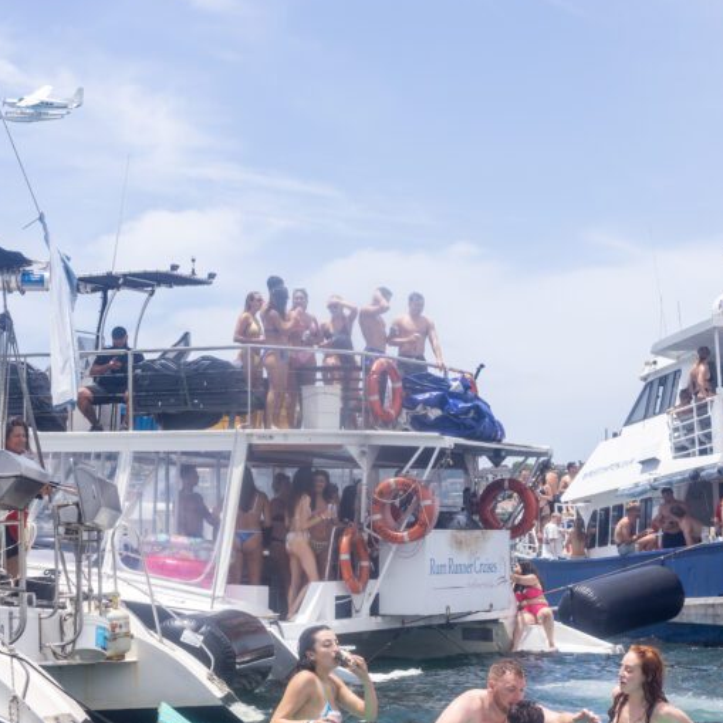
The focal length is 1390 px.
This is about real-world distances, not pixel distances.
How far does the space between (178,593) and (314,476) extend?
6.98ft

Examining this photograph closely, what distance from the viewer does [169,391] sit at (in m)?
16.3

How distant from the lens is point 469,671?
17067 mm

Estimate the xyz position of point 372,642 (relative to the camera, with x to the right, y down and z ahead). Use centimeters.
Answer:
(15, 362, 1782)

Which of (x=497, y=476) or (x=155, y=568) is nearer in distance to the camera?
(x=155, y=568)

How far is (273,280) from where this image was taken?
55.2 feet

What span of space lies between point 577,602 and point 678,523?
4346mm

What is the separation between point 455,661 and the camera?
59.7ft

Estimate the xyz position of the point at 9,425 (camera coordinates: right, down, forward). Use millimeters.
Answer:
(-3423, 622, 13499)

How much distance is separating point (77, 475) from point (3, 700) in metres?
2.71

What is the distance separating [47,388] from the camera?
17253mm

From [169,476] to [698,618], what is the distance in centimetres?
847

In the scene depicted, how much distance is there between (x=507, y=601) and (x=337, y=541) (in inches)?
124

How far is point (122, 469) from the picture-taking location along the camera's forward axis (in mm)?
16039

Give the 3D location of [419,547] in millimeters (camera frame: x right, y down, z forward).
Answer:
(701, 2240, 16695)

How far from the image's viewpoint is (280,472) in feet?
54.1

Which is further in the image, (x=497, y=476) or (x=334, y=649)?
(x=497, y=476)

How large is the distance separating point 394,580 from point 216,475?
2.53 meters

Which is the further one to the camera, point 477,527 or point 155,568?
point 477,527

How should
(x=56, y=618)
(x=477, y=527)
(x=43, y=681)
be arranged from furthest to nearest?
(x=477, y=527)
(x=56, y=618)
(x=43, y=681)

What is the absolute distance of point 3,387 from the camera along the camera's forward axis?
40.1 ft

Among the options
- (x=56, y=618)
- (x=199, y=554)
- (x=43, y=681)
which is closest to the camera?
(x=43, y=681)

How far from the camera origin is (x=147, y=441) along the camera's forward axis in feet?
52.3
